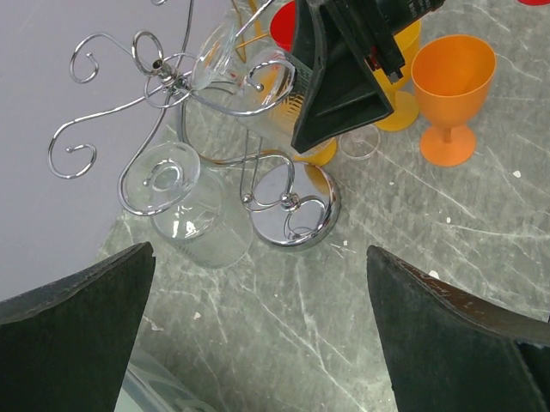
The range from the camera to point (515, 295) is 44 centimetres.
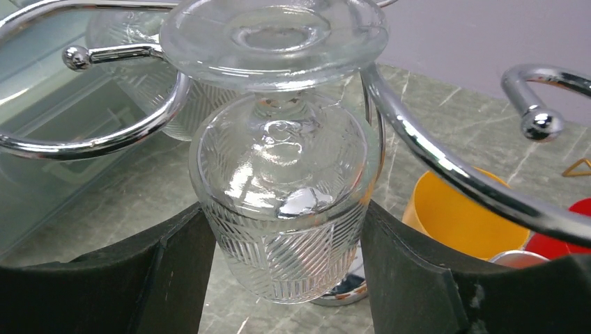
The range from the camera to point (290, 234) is 9 centimetres.
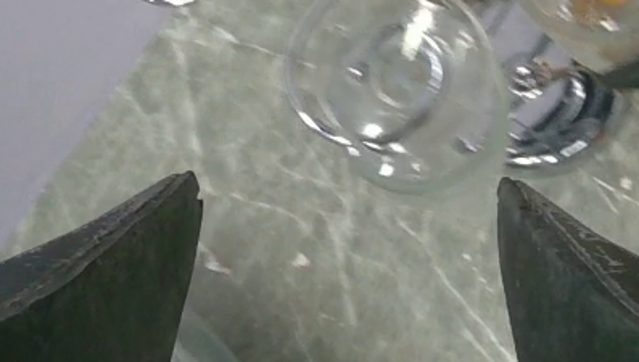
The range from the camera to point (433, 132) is 22 centimetres.
